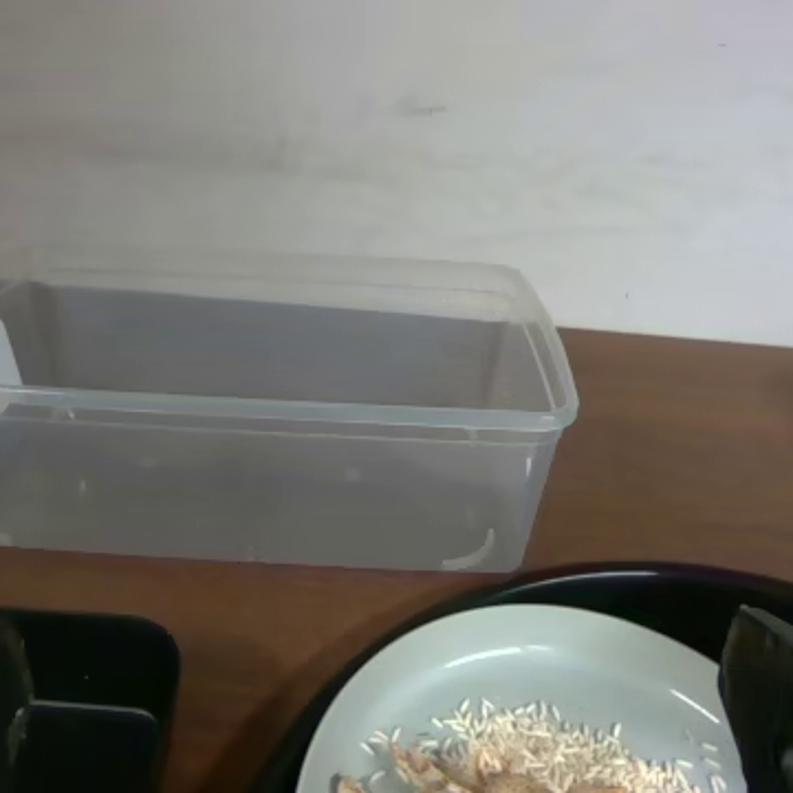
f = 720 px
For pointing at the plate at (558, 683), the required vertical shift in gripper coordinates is down.
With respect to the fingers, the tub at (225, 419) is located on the left.
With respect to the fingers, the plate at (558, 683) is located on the right.
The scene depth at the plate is 28.6 cm.
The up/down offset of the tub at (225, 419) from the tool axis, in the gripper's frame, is 6.3 cm down.
